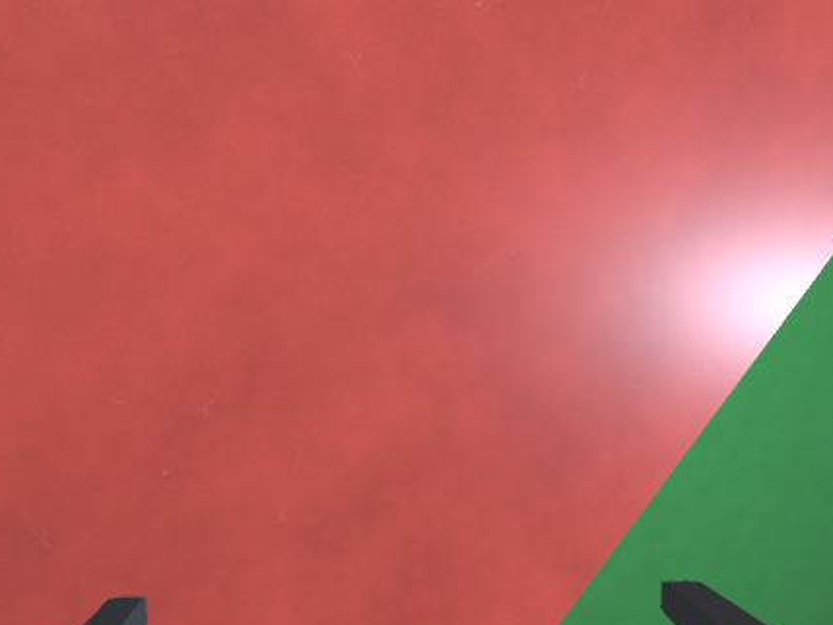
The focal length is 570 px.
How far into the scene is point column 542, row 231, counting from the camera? 20.3cm.
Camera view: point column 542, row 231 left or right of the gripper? Right.
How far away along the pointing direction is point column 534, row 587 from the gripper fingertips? 12.7cm.
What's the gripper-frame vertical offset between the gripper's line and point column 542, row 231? Up by 8.4cm.
